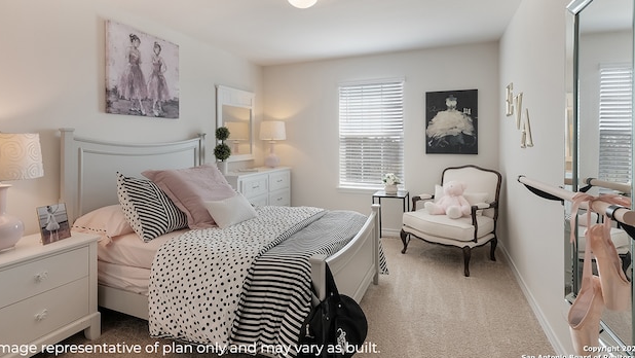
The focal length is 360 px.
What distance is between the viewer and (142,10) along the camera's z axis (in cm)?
310

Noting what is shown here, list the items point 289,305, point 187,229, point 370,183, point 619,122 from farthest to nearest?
point 370,183 → point 187,229 → point 289,305 → point 619,122

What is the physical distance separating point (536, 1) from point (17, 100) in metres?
3.62

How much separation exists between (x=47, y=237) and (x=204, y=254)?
1.00 m

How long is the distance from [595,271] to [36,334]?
273 cm

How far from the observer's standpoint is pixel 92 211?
8.78 feet

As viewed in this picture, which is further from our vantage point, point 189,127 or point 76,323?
point 189,127

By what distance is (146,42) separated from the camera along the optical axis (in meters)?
3.29

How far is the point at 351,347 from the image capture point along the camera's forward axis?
1831 millimetres

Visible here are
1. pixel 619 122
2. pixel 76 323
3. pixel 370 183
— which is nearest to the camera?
pixel 619 122

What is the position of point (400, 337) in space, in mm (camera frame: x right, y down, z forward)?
(522, 1003, 2262)

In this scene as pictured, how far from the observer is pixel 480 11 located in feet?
10.6

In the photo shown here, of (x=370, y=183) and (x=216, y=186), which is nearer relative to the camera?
(x=216, y=186)

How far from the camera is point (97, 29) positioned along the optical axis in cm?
288

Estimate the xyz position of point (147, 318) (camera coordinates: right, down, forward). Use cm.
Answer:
(-107, 88, 224)

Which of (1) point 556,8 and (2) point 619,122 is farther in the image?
(1) point 556,8

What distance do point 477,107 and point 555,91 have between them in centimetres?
235

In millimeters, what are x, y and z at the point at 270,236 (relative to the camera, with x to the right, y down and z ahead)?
(-303, 369, 2302)

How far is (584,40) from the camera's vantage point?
1.53m

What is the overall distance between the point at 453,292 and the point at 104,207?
2.88 m

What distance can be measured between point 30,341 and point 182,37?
2987 millimetres

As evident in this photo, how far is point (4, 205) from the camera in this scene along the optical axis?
2050 mm

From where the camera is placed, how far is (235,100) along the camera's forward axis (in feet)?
15.2
